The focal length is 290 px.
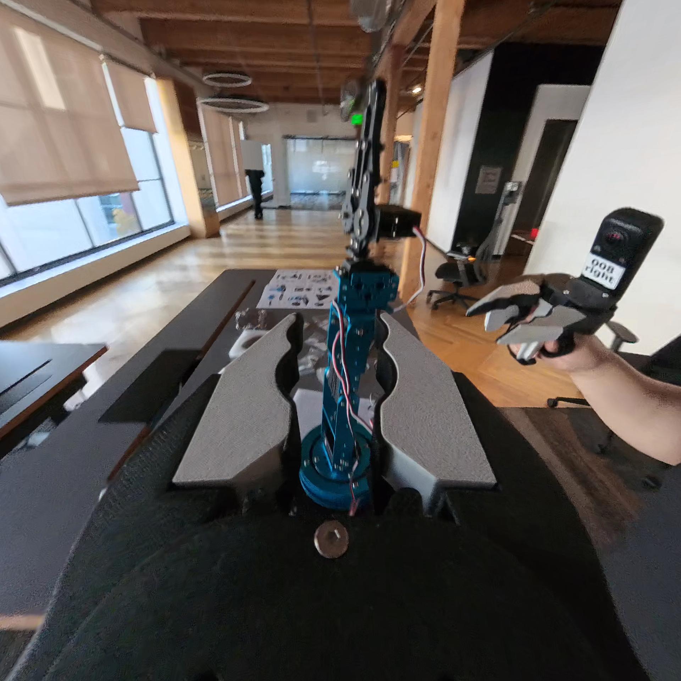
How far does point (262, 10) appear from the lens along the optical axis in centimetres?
379.4

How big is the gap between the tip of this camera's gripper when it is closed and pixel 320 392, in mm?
478

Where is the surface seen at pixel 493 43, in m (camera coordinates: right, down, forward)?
(2.063, -4.000, 3.852)

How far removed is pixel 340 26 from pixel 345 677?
6974 millimetres

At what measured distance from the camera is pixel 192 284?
4.009m

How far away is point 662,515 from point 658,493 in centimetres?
3.1

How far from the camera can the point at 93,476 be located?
0.443m

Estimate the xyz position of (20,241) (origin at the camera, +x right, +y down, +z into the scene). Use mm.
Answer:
(-3587, -1116, 3205)

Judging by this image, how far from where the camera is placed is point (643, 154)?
2085 mm

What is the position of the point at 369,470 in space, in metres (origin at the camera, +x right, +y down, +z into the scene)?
(0.037, 0.170, 0.375)

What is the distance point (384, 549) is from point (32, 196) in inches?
192.18

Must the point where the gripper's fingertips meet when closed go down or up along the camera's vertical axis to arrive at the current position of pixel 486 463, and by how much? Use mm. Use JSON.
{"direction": "down", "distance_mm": 43}

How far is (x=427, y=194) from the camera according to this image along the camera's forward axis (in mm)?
2861

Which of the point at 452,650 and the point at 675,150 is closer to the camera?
the point at 452,650

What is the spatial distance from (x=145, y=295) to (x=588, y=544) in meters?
4.479

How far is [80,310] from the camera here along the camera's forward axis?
325.4 centimetres

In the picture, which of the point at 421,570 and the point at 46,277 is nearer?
the point at 421,570

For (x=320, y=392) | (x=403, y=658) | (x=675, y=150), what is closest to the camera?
(x=403, y=658)

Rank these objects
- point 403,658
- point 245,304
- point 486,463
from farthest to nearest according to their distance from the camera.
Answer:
point 245,304 → point 486,463 → point 403,658

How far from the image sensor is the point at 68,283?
3.450 metres

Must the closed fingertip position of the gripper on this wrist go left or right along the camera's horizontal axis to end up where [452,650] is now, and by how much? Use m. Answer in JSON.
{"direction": "right", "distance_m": 0.016}

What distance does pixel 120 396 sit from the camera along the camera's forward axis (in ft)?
1.963

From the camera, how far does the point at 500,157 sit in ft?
15.639

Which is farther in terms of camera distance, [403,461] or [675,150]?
[675,150]

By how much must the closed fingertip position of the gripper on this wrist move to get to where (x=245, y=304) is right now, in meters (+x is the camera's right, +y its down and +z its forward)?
(-0.329, -0.110, 0.844)

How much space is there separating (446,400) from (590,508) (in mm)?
2019

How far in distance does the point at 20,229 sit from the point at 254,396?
4.891 m
